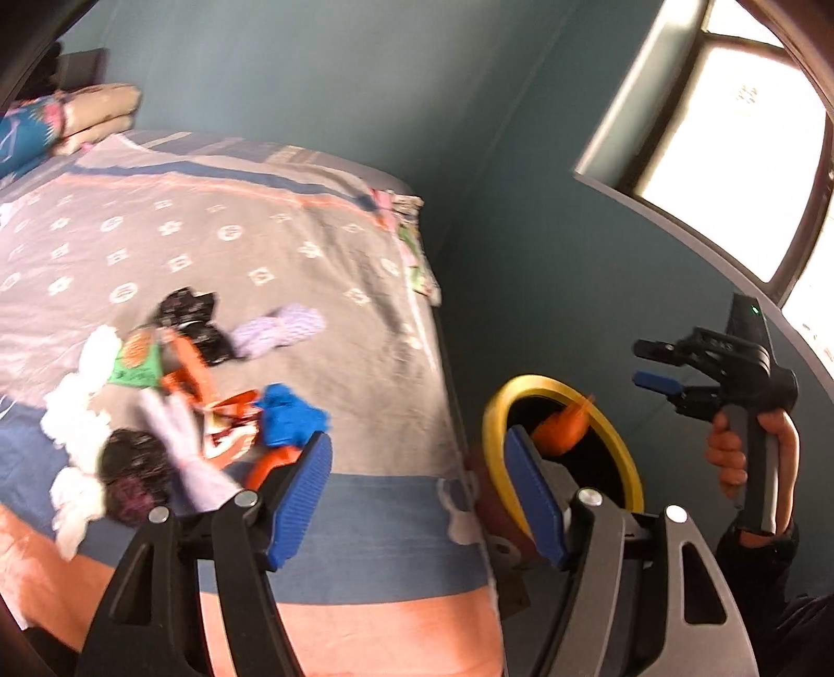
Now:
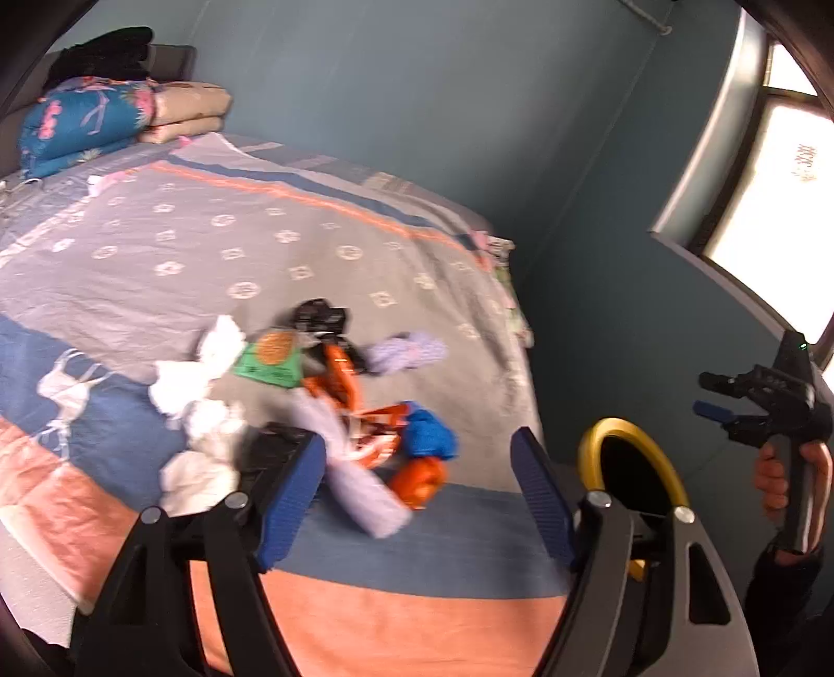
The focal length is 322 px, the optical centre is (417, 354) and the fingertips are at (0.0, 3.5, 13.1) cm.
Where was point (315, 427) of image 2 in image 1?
[159, 428]
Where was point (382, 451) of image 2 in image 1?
[244, 445]
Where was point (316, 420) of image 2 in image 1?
[161, 420]
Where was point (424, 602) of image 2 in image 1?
[296, 611]
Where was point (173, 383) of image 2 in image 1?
[58, 401]
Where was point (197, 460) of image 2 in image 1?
[73, 475]
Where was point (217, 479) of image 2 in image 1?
[88, 493]
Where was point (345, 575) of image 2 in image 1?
[205, 583]
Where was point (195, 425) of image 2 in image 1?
[72, 441]
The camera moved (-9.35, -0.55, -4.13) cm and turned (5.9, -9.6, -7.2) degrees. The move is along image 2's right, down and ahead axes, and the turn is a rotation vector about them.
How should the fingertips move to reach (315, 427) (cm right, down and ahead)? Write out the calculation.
Match in image 1: (159, 428)
Lens distortion: too large to triangulate
Depth ≈ 27.0 cm
Right of the camera ≈ -9.1 cm
Down from the camera ≈ 6.5 cm
From the fingertips = (right, down, depth) - fingertips = (-9.1, 6.5, 27.0) - (0.0, 3.5, 13.1) = (-9.1, 3.0, 13.9) cm
Is that point where the fingertips would close? no
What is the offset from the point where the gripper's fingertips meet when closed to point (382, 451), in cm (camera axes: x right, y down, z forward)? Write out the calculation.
Match in image 1: (244, 445)
Lens distortion: too large to triangulate
Depth ≈ 30.9 cm
Right of the camera ≈ -3.5 cm
Down from the camera ≈ 9.7 cm
From the fingertips = (right, down, depth) - fingertips = (-3.5, 9.7, 30.9) - (0.0, 3.5, 13.1) = (-3.5, 6.2, 17.8) cm
Is that point where the fingertips would close? no
